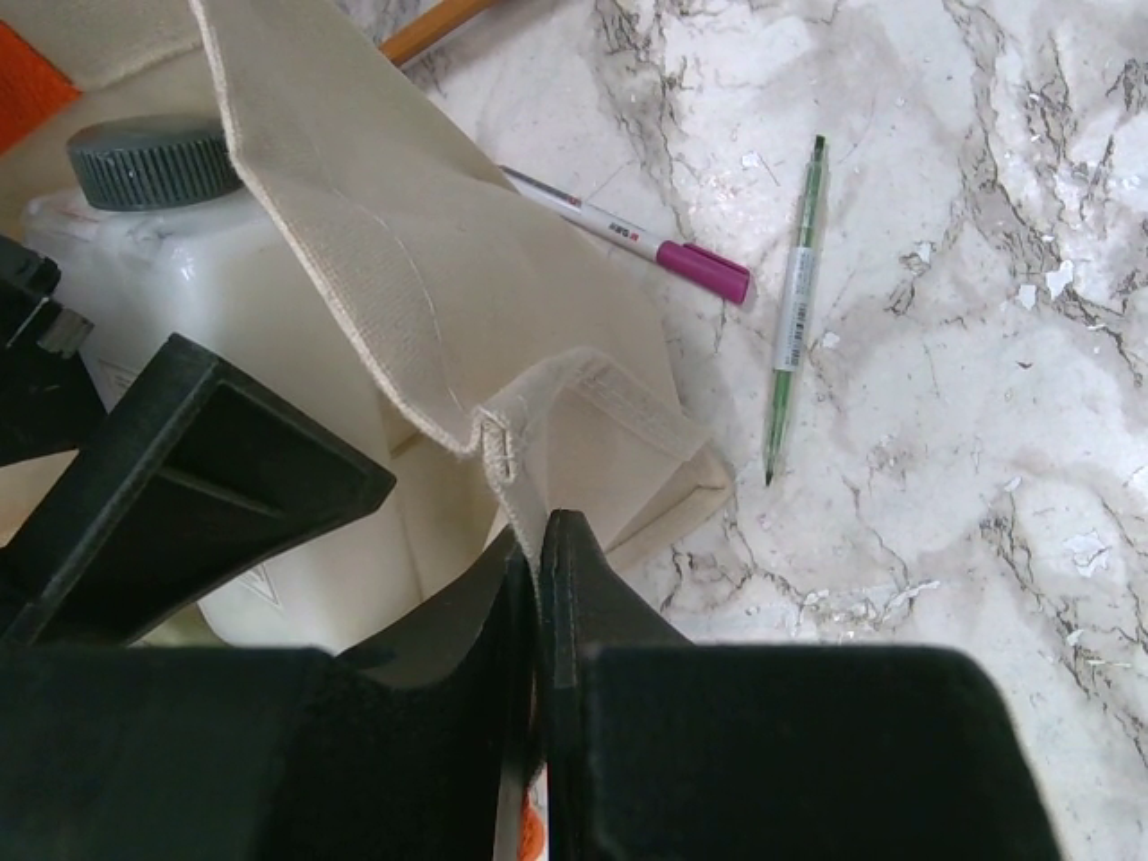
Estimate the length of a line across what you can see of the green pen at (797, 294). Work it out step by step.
True size ≈ 13.8 cm
Opposite edges: (766, 483), (823, 138)
Apparent size = √((823 - 766)² + (483 - 138)²) = 350 px
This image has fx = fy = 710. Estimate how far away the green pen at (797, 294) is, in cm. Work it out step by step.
Distance = focal length · true size / apparent size = 710 · 13.8 / 350 = 28.0 cm
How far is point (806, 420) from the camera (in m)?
0.28
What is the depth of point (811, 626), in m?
0.28
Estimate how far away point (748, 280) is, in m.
0.29
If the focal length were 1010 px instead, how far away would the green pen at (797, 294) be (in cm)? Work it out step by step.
Distance = focal length · true size / apparent size = 1010 · 13.8 / 350 = 39.8 cm
